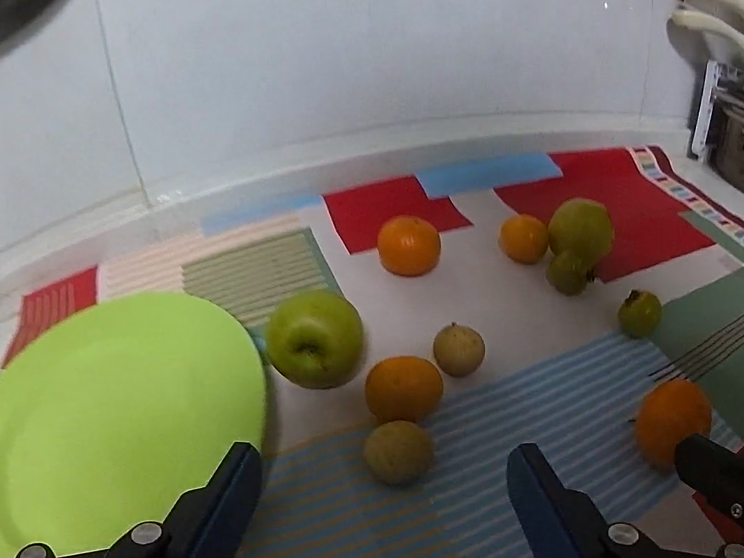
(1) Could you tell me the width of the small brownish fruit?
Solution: Approximately 1.1 inches
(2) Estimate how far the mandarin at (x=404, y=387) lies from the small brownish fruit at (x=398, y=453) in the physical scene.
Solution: Approximately 1.2 inches
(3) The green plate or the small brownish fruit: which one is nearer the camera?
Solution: The small brownish fruit
